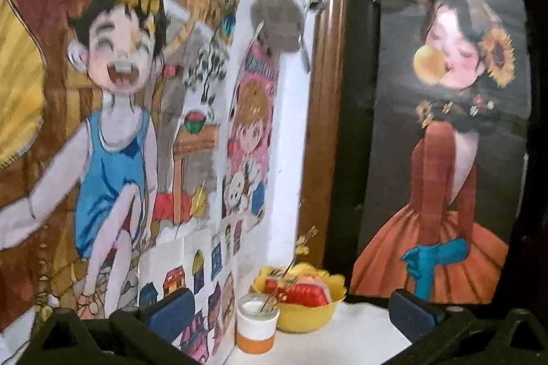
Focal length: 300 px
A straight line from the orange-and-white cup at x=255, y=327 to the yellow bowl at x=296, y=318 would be 10.9 cm long.
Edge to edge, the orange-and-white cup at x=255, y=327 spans 7.8 cm.
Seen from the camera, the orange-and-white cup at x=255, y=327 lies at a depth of 55.2 cm.
